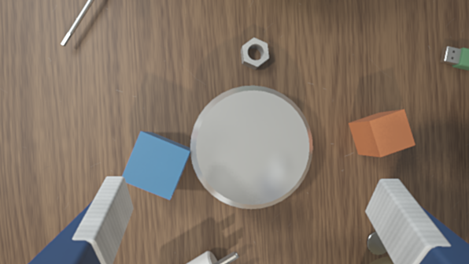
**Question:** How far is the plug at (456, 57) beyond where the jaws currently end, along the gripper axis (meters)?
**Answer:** 0.137 m.

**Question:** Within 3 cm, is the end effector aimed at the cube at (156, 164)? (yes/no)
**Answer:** No.

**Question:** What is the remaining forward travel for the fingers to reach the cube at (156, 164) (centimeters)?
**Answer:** 5.1 cm.

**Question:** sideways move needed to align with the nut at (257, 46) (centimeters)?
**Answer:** 1.4 cm to the right.

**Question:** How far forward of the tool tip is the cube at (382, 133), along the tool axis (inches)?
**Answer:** 3.2 in.

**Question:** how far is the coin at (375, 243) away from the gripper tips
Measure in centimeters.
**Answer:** 16.7 cm.

